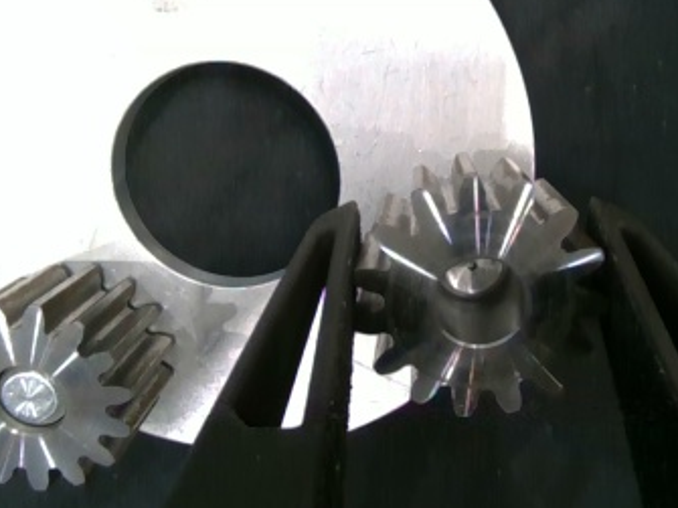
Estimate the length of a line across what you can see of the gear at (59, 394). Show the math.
Actual span ≈ 4.1 cm
Edges: (1, 292), (99, 464)
Span in pixels = √((99 - 1)² + (464 - 292)²) = 198 px
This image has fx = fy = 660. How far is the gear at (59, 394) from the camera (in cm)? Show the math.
Distance = focal length · actual span / span in pixels = 660 · 4.1 / 198 = 13.7 cm
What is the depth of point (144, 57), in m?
0.14
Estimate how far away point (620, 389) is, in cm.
9.9
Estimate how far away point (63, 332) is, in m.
0.13
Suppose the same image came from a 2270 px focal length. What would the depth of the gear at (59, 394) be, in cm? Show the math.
Distance = focal length · actual span / span in pixels = 2270 · 4.1 / 198 = 47.0 cm
